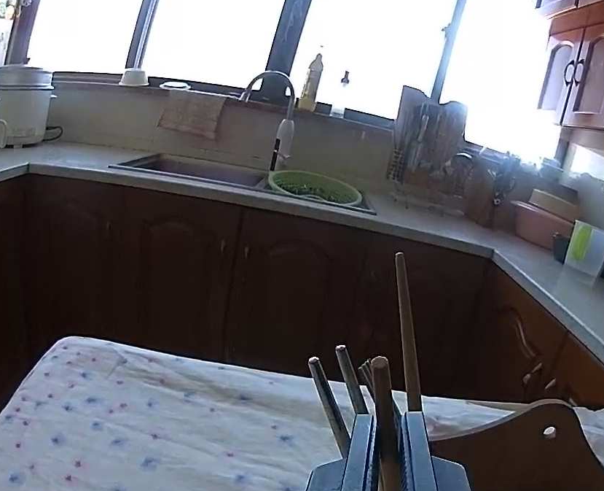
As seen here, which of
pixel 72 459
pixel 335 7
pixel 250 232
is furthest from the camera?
pixel 335 7

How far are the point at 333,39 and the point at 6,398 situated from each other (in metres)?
1.790

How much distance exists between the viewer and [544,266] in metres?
1.122

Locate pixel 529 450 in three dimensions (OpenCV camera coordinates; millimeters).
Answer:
(105, 95, 176)

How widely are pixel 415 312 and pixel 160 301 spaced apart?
74.6 cm

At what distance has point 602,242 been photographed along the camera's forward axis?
1.038 m

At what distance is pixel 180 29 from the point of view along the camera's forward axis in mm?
1772

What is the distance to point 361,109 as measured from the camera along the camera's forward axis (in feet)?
5.923

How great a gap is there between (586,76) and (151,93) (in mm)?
1605

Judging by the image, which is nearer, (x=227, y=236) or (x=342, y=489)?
(x=342, y=489)

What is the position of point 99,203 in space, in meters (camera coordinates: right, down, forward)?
(-0.583, -0.135, 1.200)

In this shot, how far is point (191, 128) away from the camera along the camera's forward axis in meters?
1.661

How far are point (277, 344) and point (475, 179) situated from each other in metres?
0.904

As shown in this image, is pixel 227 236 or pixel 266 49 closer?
pixel 227 236

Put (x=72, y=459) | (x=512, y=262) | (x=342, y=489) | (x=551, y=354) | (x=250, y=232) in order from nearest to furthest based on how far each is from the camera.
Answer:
(x=342, y=489) < (x=72, y=459) < (x=551, y=354) < (x=512, y=262) < (x=250, y=232)

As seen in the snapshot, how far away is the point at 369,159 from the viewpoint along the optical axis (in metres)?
1.665

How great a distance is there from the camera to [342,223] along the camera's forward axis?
120.3 centimetres

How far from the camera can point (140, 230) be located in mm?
1218

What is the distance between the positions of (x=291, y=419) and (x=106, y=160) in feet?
3.978

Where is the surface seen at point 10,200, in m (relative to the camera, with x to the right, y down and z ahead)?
(-0.863, -0.163, 1.120)

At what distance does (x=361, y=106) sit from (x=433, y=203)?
543 mm

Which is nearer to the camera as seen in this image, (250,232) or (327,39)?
(250,232)

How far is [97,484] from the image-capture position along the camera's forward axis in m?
0.286
